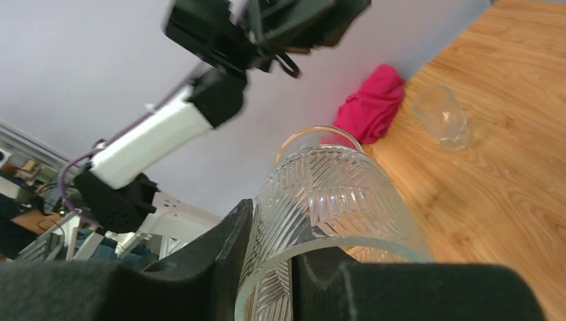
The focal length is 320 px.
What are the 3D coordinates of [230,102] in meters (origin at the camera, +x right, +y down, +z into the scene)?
(-0.064, -0.070, 0.384)

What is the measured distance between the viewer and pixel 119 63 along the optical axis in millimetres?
689

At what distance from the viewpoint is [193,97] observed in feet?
1.236

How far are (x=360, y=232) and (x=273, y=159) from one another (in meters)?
0.814

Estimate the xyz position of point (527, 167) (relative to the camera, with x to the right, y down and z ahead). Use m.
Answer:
(0.372, 0.011, 0.478)

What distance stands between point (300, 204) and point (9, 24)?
2.594 feet

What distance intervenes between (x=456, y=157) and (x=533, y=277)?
23.2 centimetres

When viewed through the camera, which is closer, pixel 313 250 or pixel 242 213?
pixel 313 250

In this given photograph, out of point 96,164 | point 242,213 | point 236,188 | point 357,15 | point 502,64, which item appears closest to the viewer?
point 242,213

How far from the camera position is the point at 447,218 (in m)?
0.521

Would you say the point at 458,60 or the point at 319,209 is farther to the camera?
the point at 458,60

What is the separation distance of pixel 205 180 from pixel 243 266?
814 millimetres

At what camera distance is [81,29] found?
0.640 m

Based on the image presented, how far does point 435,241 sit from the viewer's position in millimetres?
511

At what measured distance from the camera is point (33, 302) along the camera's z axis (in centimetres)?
3.1

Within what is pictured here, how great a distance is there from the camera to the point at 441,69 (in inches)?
28.66

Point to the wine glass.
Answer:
(330,192)

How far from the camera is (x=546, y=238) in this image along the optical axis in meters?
0.412
